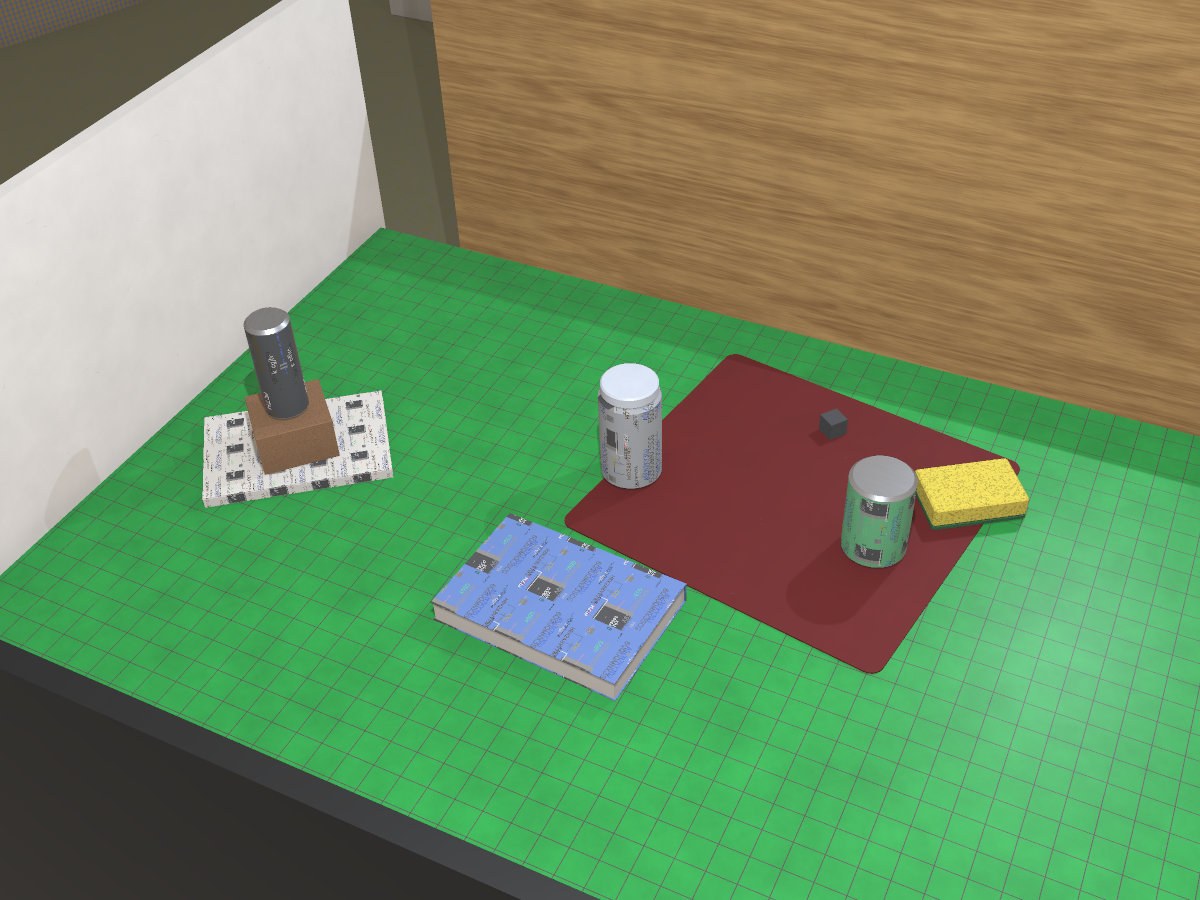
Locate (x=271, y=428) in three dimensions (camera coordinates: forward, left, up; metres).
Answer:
(1.620, 0.395, 0.026)

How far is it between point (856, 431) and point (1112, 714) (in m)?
0.480

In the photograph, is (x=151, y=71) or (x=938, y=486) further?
(x=151, y=71)

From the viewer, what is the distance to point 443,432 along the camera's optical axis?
1.714 metres

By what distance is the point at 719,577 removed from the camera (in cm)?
151.0

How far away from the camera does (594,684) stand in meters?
1.393

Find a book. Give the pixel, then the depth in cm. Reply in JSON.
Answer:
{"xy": [561, 604], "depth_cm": 145.3}

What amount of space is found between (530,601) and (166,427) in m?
0.593

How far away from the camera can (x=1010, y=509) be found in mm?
1548

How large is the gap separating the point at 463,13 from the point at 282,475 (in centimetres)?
82.9

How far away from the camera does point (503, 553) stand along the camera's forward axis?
4.961 ft

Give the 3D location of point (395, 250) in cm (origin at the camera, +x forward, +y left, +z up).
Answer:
(202.9, 30.8, 30.1)

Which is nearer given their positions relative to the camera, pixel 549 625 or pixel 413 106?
pixel 549 625

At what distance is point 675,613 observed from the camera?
1.474 m

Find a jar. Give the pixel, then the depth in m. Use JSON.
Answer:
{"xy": [630, 425], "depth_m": 1.547}

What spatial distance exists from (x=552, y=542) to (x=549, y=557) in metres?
0.023

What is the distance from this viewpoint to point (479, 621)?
1439 millimetres

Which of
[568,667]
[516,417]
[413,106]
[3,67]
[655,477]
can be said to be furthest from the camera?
[3,67]

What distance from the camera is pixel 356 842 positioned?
0.850m
